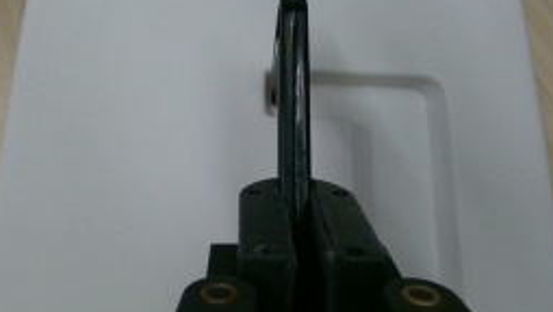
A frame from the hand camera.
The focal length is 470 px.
Query: Is distance camera to point [480, 302] smaller than 4.3 inches? Return a boolean.
Result: False
Query: is point [371, 42] further away than 6 inches from cam
Return a boolean.
Result: True
Query: Please report the distance between the lens and point [463, 141].
Result: 7.4 inches.
Query: Depth to point [367, 239], please.
Result: 3.2 inches.
Query: Point [376, 211] is how far from the camera?
Result: 7.2 inches.
Query: Tell me how far into the scene point [476, 87] sits, measured from the camera.
Result: 7.6 inches.
Query: How distant is point [476, 87] from point [376, 211]?
Result: 2.5 inches.
